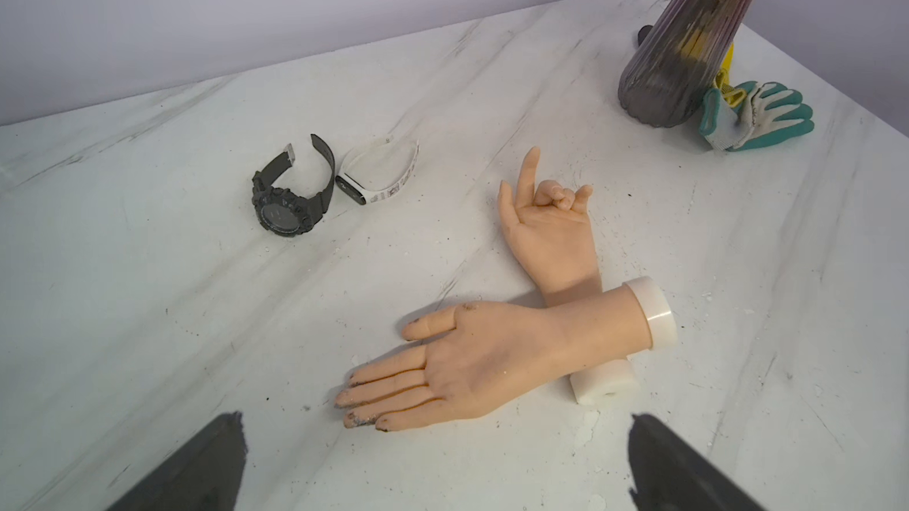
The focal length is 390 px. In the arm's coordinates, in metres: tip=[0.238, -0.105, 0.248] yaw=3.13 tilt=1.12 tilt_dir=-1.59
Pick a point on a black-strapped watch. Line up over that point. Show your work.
Black-strapped watch: pixel (289, 215)
Going straight down, the gripper lands at: (431, 501)
Offset right in the picture ~ -0.140 m
Offset up in the picture ~ 0.212 m
Picture right, in the arm's axes = (cos(yaw), sin(yaw)) = (cos(3.13), sin(3.13)) = (-1.000, 0.012)
Picture up, in the arm's axes = (-sin(yaw), cos(yaw)) = (-0.012, -1.000)
Move = offset right * picture right + offset up * picture up = -0.140 * (-1.000, 0.012) + 0.212 * (-0.012, -1.000) = (0.137, -0.214) m
Goal = tip + move = (0.238, -0.105) + (0.137, -0.214) = (0.375, -0.319) m
Length of the move = sqrt(0.137**2 + (-0.214)**2) = 0.254 m
Already lined up (within 0.02 m)? 0.254 >= 0.02, so no
